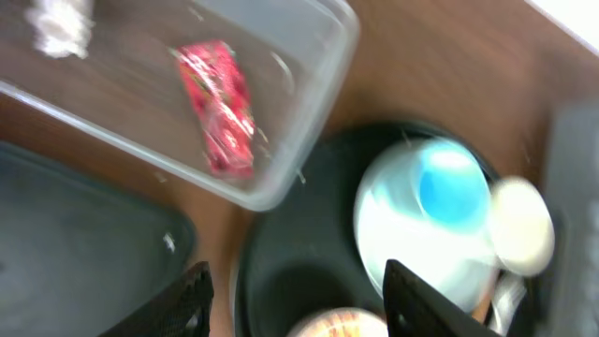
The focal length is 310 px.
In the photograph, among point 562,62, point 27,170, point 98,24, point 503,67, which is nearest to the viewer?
point 27,170

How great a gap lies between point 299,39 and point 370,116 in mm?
121

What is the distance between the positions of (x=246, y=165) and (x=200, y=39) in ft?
0.458

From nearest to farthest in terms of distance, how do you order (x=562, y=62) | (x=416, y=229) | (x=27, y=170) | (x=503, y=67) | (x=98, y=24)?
(x=27, y=170)
(x=98, y=24)
(x=416, y=229)
(x=503, y=67)
(x=562, y=62)

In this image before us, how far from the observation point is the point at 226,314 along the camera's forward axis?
0.281 m

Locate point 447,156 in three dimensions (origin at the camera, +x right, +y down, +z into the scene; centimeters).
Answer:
(13.2, -1.1, 27.1)

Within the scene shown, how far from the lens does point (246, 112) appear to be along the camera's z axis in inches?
12.03

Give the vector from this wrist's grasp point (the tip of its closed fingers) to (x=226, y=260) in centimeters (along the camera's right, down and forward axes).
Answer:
(-7.0, 5.3, 19.3)

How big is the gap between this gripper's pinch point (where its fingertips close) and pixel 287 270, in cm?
21.7

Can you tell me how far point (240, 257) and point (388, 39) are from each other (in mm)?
318

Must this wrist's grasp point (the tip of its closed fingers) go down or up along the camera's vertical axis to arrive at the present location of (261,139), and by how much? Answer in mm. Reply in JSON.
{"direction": "up", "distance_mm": 65}

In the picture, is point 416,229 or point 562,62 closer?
point 416,229

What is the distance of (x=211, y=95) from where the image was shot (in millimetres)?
296

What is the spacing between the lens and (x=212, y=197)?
294mm

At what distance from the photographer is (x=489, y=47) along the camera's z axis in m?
0.438

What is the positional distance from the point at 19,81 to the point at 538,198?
49.1 cm

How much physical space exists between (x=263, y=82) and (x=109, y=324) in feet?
0.866

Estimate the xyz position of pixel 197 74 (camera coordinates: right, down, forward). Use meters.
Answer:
(-0.101, -0.093, 0.296)

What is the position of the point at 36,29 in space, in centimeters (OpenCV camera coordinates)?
(-23.5, -12.4, 26.8)

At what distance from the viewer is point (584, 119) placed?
41.0cm

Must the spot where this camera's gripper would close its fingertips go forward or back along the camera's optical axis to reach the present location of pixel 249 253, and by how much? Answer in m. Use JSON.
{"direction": "forward", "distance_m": 0.191}

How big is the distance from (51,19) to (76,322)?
0.255 metres

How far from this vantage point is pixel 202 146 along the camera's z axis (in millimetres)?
298

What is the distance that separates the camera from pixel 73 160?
26.4 centimetres

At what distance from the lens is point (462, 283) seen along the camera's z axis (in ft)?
1.158

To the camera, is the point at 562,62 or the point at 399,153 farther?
the point at 562,62

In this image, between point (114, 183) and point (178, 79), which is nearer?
point (114, 183)
